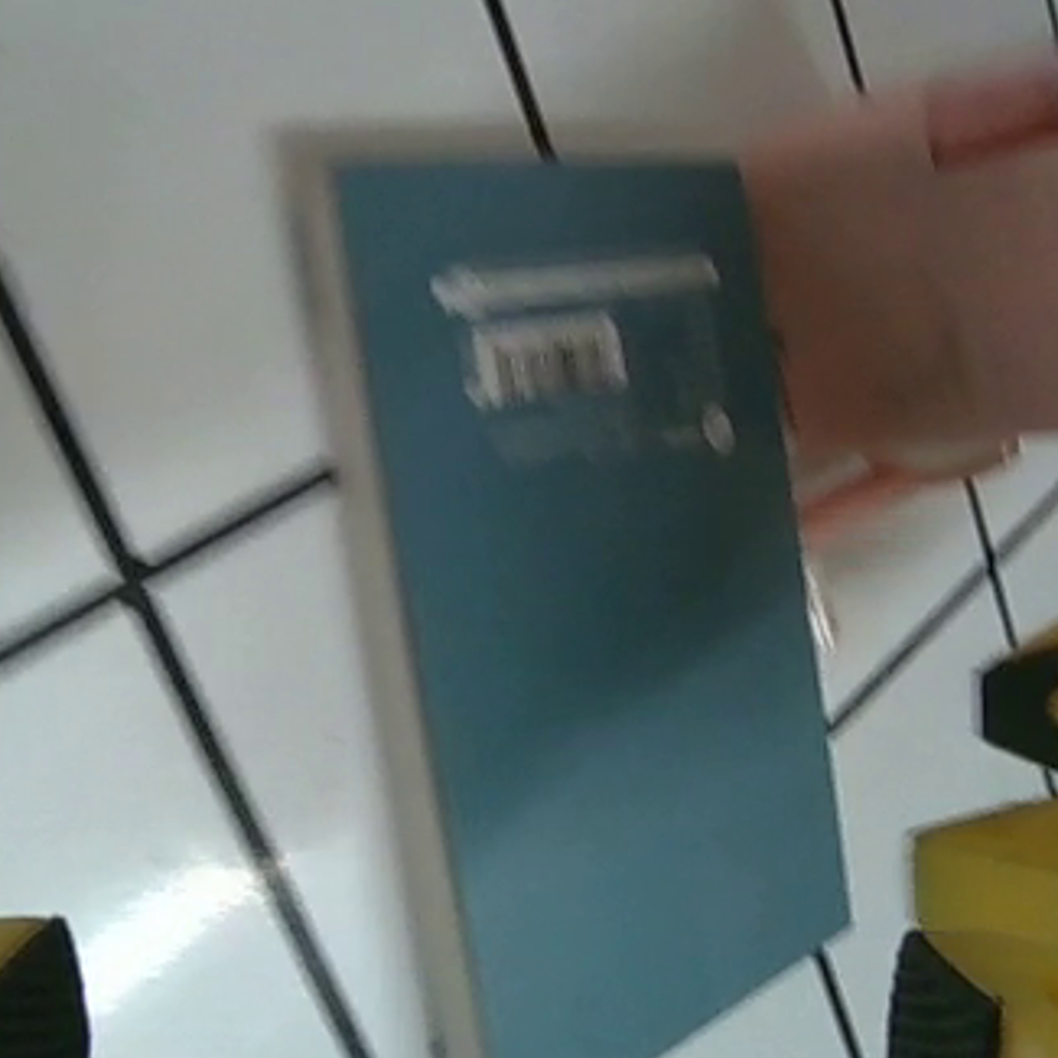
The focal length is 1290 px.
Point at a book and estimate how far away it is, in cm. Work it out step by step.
Position in the image: (587, 610)
Edge pixels: (509, 156), (665, 1054)
Span in the image = √((665 − 509)² + (1054 − 156)²) = 911 px
True span ≈ 14.9 cm
Depth = focal length × true span / span in the image = 1290 × 14.9 / 911 = 21.1 cm
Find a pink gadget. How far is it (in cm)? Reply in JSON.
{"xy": [1027, 271], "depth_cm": 21.0}
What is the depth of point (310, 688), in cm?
18.8
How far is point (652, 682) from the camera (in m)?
0.215
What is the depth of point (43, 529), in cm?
16.4
